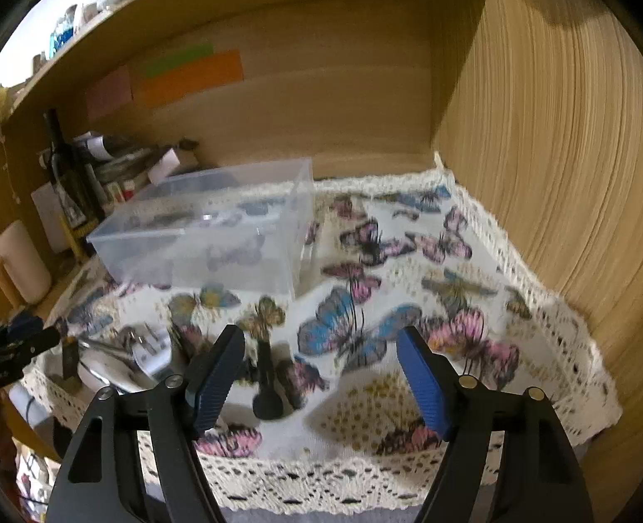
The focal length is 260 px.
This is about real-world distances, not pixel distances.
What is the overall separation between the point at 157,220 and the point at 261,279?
0.916ft

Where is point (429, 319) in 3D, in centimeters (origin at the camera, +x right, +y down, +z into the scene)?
(7.9, 4.2, 17.2)

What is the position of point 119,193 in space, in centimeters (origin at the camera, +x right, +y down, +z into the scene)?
(-35.6, -12.3, 34.0)

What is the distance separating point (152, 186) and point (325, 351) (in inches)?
13.93

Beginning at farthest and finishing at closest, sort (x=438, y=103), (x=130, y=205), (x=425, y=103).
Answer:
(x=425, y=103) > (x=438, y=103) > (x=130, y=205)

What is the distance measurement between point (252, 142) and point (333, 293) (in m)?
0.334

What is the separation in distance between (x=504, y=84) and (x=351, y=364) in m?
0.296

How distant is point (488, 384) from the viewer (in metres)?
0.135

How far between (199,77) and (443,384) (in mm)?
511

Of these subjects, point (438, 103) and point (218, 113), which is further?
point (218, 113)

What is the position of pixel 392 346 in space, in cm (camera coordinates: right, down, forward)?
(4.6, 5.5, 15.5)

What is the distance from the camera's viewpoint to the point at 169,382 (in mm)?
68

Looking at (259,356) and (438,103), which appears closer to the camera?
(259,356)

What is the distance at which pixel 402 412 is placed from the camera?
0.127 m

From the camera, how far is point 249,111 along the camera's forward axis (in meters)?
0.377

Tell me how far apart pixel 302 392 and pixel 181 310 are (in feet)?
0.469

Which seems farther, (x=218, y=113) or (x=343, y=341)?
(x=218, y=113)

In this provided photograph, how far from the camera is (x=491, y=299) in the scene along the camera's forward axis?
18.5 centimetres

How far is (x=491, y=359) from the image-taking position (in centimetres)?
14.6

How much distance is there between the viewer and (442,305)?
7.04 inches

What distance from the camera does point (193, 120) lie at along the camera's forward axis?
0.378 meters

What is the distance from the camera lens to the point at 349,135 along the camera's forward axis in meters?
0.407

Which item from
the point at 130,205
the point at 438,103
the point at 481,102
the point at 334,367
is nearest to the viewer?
the point at 334,367
